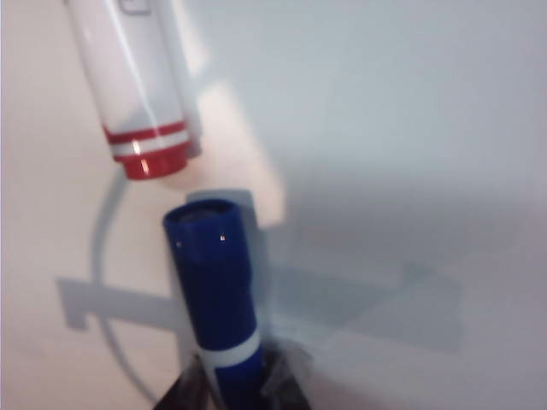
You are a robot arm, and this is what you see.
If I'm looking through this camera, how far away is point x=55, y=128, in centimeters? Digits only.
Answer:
9
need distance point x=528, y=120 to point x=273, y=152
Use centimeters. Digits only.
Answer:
5
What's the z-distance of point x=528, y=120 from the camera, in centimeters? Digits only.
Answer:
7
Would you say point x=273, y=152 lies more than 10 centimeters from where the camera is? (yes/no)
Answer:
no
